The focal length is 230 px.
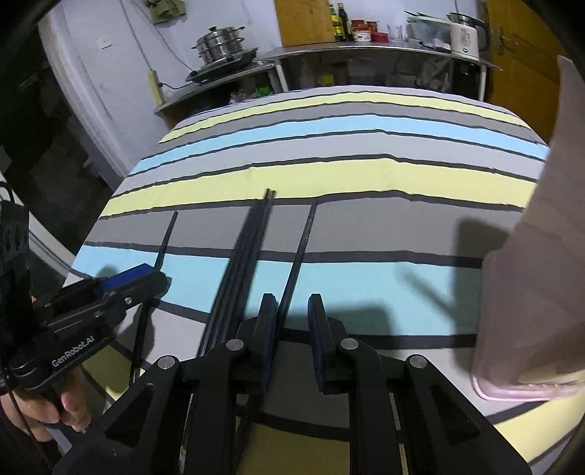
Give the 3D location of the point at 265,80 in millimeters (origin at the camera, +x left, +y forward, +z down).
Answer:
(121, 864, -785)

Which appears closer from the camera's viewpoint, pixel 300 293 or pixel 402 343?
pixel 402 343

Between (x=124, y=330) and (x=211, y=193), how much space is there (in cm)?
15.9

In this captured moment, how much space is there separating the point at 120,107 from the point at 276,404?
1.320 metres

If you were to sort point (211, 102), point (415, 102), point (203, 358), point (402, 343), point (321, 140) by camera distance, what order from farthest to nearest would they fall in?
point (211, 102), point (415, 102), point (321, 140), point (402, 343), point (203, 358)

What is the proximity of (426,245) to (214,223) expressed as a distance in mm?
166

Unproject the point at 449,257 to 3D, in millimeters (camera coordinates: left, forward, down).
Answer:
(-101, 117, 8)

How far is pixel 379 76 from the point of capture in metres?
0.947

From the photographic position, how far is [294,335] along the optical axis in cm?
11.7

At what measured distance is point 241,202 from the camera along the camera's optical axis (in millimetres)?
192

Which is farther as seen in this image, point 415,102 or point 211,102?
point 211,102

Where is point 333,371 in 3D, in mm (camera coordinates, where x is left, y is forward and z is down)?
(-15, 66, 42)

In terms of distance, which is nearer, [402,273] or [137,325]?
[402,273]

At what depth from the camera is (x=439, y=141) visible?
18.2 cm

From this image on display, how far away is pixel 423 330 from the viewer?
0.324ft

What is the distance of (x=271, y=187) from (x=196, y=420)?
0.179m

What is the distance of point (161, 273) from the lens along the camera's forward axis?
0.153 metres

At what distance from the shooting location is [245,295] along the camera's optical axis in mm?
139

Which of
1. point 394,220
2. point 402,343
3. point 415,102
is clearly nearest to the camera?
point 402,343

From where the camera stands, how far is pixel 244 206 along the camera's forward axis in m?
0.187

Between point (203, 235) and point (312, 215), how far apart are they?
9.4cm

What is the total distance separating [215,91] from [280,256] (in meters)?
1.296

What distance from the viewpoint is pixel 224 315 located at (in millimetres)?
134
